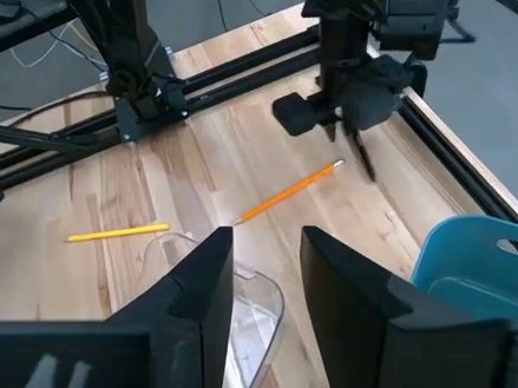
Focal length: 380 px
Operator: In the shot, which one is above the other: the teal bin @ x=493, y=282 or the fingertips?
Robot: the fingertips
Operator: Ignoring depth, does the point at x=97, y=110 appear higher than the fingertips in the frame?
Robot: yes
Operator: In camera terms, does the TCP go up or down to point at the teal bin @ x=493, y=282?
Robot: down
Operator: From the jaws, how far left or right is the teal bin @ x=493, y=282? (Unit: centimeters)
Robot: 27.9 cm to the right
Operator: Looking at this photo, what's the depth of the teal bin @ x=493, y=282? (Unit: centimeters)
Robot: about 42.5 cm
